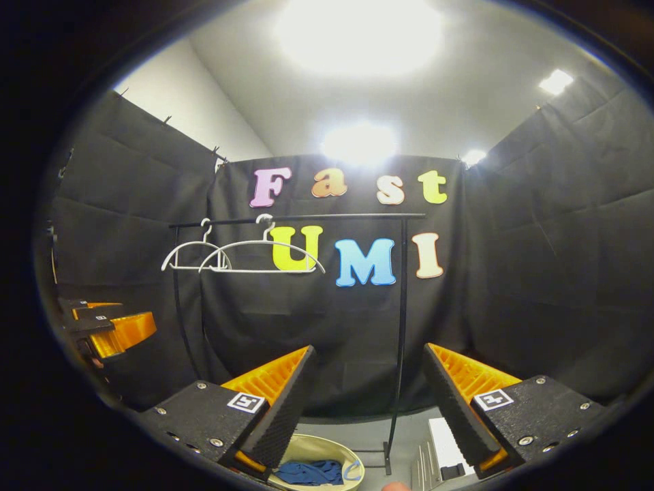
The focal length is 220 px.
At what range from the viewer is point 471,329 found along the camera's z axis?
98.3 centimetres

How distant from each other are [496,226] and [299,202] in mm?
1197

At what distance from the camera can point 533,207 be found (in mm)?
621

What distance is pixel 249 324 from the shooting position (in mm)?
1143

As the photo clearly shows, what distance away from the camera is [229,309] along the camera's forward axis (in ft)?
3.837

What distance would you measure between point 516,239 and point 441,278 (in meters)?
0.521

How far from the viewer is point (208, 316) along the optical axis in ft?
3.818

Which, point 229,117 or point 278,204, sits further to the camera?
point 229,117

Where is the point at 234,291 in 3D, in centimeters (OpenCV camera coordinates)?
(-56.4, 29.9, 119.5)

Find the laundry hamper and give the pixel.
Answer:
(313,450)

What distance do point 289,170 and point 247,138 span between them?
2.124m

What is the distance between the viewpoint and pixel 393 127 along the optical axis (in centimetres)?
254.5

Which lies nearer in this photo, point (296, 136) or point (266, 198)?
point (266, 198)

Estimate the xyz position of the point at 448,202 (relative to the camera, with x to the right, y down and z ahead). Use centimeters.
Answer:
(78.0, -33.1, 123.6)

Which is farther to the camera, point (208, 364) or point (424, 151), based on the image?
point (424, 151)

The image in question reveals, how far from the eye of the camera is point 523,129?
59.8 centimetres

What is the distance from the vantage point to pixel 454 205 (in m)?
1.218

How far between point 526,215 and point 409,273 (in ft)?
2.433
